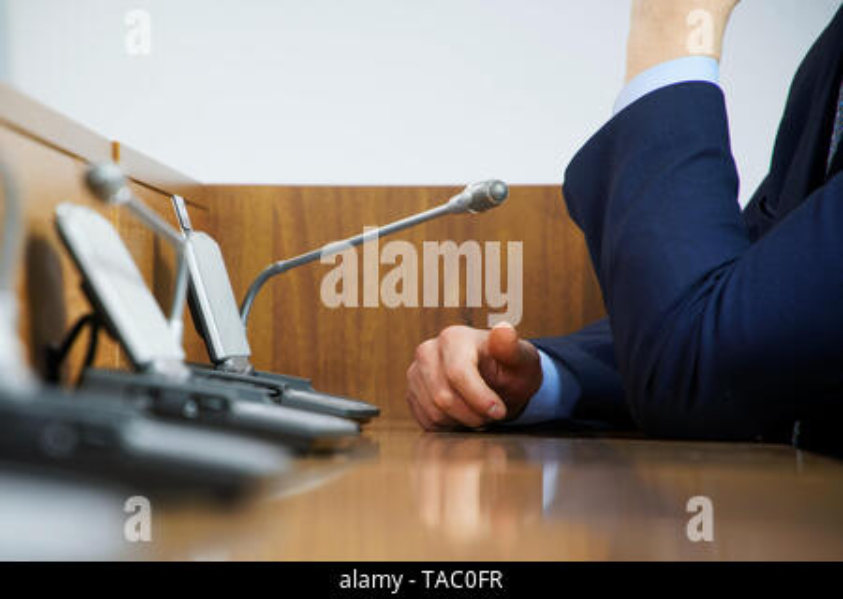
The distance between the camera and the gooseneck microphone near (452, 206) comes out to 94.4 cm.
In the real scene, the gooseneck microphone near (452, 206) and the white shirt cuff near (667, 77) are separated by 19.5 cm, point to point.
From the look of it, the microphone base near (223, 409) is 65.6 cm from the camera.
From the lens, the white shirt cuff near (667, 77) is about 87.4 cm away.
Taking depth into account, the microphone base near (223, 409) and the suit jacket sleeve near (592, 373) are 45.8 cm apart.
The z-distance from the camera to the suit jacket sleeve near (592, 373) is 103.3 cm.
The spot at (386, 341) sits 131.3 cm from the camera.
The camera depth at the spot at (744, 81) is 140.2 cm.
